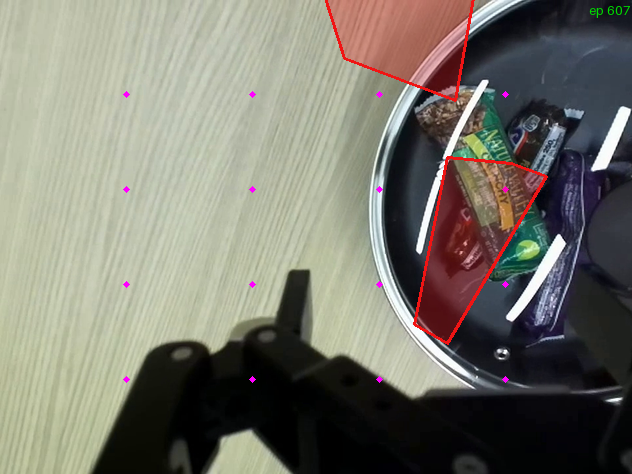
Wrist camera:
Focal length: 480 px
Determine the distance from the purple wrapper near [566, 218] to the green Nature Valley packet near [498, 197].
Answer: 53 mm or so.
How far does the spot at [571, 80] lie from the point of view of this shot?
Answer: Approximately 318 mm.
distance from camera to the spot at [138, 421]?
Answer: It's roughly 91 mm from the lens.
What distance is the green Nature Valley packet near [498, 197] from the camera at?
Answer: It's 303 mm away.
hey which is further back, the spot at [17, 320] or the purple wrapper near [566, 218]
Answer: The spot at [17, 320] is the farther one.
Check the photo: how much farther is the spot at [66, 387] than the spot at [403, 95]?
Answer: 146 mm more distance.
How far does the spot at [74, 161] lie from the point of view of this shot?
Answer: It's 374 mm away.
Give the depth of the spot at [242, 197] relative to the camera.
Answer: Around 367 mm.
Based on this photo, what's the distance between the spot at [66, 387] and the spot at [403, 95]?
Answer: Around 363 mm, point to point.
